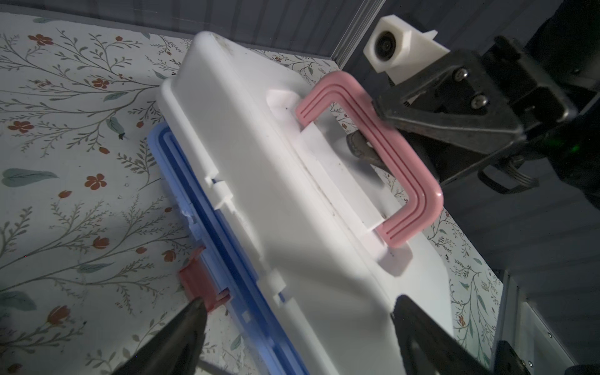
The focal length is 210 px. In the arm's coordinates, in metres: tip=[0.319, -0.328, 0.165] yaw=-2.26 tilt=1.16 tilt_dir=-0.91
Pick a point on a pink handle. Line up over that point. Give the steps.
Pink handle: pixel (405, 169)
Going straight down, the gripper lands at: (277, 317)
Gap right in the image: about 0.053 m
Gap up in the image: about 0.067 m
Image right, in the arm's axes = (cos(yaw), sin(yaw)) = (cos(-2.26), sin(-2.26)) = (-0.636, -0.772)
Image up, in the arm's axes = (-sin(yaw), cos(yaw)) = (0.772, -0.636)
Move = gap right * image right + gap up * image up = 0.053 * (-0.636, -0.772) + 0.067 * (0.772, -0.636) = (0.018, -0.084) m
Goal = tip + move = (0.319, -0.328) + (0.018, -0.084) = (0.337, -0.412) m
Distance to move = sqrt(0.018^2 + (-0.084)^2) = 0.086 m
Lined up to begin with (within 0.02 m)? 0.086 >= 0.02, so no
